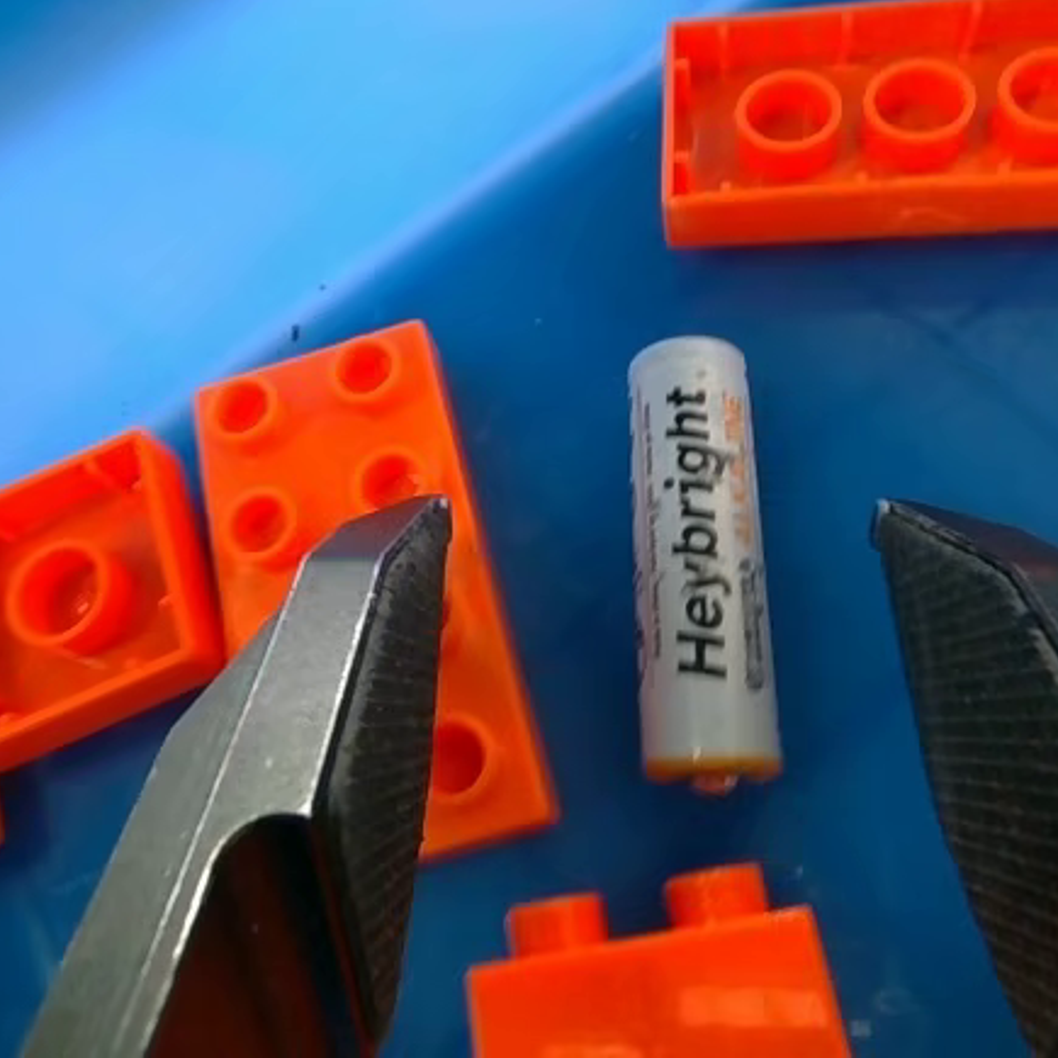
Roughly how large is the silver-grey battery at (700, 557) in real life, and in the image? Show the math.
Real span ≈ 5.0 cm
Edge pixels: (687, 338), (714, 792)
Span in pixels = √((714 - 687)² + (792 - 338)²) = 455 px
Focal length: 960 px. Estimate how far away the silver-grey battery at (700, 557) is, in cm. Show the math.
Distance = focal length · real span / span in pixels = 960 · 5.0 / 455 = 10.5 cm
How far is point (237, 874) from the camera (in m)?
0.058
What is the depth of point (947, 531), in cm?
8.9
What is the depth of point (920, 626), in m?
0.092
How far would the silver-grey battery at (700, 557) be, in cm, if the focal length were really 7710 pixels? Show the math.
Distance = focal length · real span / span in pixels = 7710 · 5.0 / 455 = 84.7 cm
